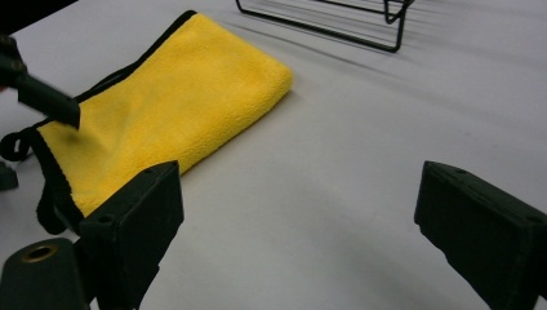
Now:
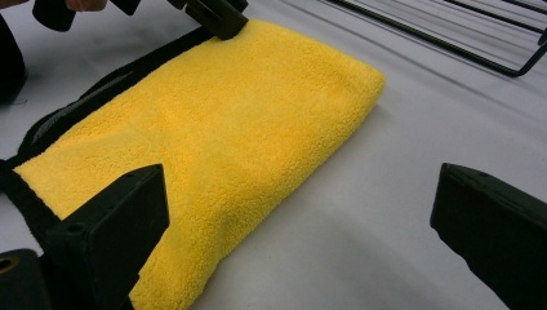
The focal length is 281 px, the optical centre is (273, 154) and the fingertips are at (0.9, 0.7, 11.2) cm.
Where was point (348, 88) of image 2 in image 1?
[260, 79]
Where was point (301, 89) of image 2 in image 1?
[227, 81]
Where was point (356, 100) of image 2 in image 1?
[264, 88]
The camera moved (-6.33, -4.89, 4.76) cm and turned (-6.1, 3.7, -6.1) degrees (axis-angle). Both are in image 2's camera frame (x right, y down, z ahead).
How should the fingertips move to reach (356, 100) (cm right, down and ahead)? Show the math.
Same point in image 1: (264, 88)
Lens distortion: small
With the camera's turn undone = (264, 88) rotated by (6.1, -3.7, 6.1) degrees = (254, 54)
Parallax in x = 254 - 356 = -102 px
Pixels from centre = 254 - 273 = -19 px
Depth = (focal length * move right - pixels from centre * move ahead) / parallax = (281 * (-6.33) - (-19) * 4.76) / (-102) = (-1778.73 - (-90.44)) / (-102) = -1688.29 / (-102) = 16.6 cm
Right of the camera = (x - centre x) * depth / focal length = (356 - 273) * 16.6 / 281 = 4.9 cm
Down from the camera = (y - centre y) * depth / focal length = (100 - 154) * 16.6 / 281 = -3.2 cm
From the fingertips = (right, down, depth) - fingertips = (4.9, -3.2, 16.6) - (0.9, 0.7, 11.2) = (4.0, -3.9, 5.4) cm
Between the fingers? no
